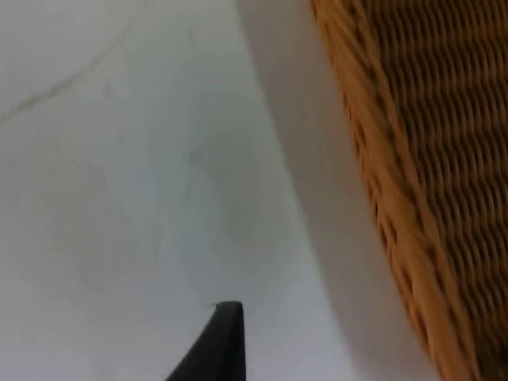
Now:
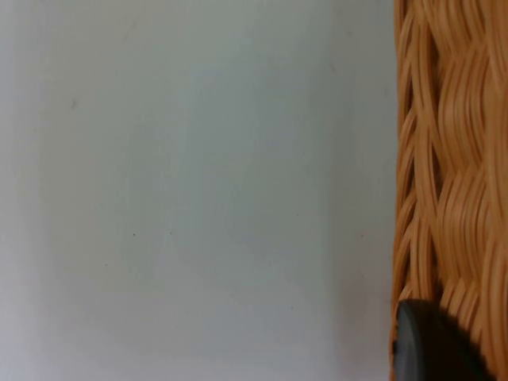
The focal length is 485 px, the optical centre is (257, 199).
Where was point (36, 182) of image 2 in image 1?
out of view
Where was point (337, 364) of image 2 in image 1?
out of view
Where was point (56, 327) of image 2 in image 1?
out of view
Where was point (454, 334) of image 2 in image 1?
on the gripper
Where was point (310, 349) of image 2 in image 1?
out of view
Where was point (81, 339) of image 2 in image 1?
out of view
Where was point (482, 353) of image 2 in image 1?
on the gripper
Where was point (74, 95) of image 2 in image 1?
out of view
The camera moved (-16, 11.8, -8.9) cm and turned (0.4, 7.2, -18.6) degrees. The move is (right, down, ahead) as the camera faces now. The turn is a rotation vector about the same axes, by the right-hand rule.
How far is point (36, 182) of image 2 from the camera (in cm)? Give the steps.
Match in image 1: out of view, so can't triangulate
Depth by eye ≈ 23.3 cm
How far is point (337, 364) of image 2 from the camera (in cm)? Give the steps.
Match in image 1: out of view, so can't triangulate
Depth by eye ≈ 29.4 cm
